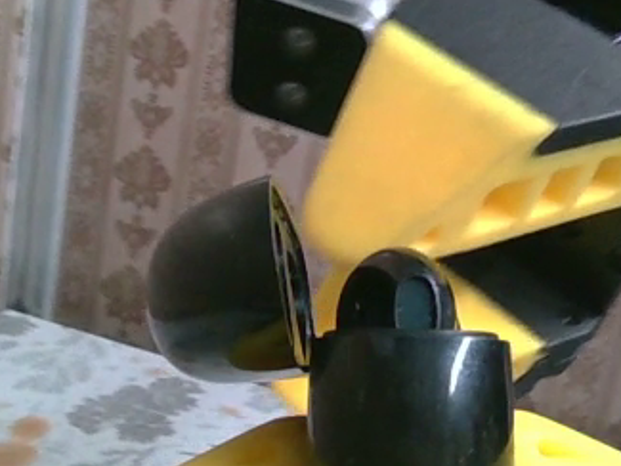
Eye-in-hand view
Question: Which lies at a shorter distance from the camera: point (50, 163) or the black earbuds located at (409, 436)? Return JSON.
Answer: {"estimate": "black earbuds located at (409, 436)"}

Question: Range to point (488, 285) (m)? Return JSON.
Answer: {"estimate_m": 0.182}

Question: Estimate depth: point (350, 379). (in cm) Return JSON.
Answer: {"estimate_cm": 6.9}

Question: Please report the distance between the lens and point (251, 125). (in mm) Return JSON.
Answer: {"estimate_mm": 769}

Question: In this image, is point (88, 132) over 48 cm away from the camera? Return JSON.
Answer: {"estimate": true}

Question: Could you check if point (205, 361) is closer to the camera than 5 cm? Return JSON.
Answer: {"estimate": false}

